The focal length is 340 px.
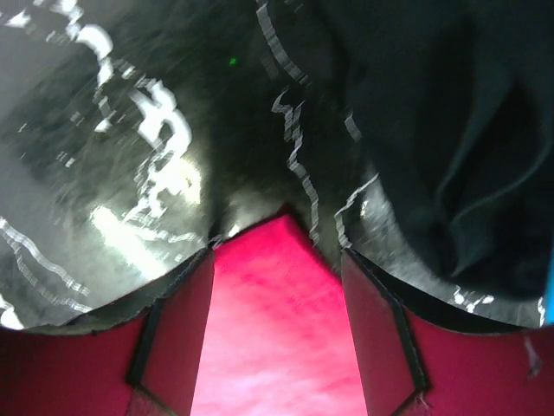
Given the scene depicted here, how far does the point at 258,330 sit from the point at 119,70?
13.4cm

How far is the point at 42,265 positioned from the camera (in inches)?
6.17

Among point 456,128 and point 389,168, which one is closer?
point 456,128

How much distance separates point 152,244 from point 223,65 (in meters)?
0.08

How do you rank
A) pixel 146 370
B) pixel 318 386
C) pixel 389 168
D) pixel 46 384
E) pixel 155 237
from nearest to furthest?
pixel 46 384
pixel 146 370
pixel 389 168
pixel 155 237
pixel 318 386

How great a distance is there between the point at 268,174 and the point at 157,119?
0.05 m

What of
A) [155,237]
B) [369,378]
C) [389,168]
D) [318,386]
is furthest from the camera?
[318,386]

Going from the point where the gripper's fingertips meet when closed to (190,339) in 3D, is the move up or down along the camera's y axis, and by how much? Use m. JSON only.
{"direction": "down", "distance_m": 0.023}

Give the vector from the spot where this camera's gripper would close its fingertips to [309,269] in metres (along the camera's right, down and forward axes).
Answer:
(0.015, 0.007, 0.007)

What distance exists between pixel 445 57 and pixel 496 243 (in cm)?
6.9

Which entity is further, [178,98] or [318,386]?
[318,386]

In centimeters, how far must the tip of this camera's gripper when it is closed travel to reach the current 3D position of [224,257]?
2.4

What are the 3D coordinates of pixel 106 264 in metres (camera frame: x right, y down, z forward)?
(-0.081, 0.025, 0.156)

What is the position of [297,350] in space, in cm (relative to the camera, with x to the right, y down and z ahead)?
(0.9, 7.6, 18.5)

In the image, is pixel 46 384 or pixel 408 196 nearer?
pixel 46 384

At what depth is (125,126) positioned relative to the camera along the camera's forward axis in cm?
12.4

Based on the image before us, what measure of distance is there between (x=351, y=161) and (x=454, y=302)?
0.10 m

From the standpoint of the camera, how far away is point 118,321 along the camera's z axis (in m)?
0.07

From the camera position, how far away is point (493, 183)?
0.296 feet

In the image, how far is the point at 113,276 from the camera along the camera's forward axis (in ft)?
0.53

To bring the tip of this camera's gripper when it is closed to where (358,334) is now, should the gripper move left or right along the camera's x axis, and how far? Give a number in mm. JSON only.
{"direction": "right", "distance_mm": 29}

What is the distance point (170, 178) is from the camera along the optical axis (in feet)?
0.44

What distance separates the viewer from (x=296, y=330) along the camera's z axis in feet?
0.58

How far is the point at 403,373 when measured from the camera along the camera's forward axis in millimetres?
76

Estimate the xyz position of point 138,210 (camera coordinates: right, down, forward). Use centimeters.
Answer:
(-6.0, -0.1, 14.2)

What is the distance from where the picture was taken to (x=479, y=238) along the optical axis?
0.372 feet
